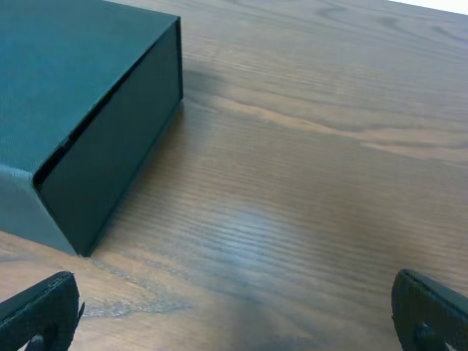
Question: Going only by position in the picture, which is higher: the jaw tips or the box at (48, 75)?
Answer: The box at (48, 75).

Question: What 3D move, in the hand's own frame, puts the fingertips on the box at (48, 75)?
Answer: Left by 10.8 centimetres / up by 4.8 centimetres / forward by 12.5 centimetres.

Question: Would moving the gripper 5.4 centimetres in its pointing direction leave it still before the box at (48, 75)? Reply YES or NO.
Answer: YES.

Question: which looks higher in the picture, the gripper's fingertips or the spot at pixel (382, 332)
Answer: The gripper's fingertips.

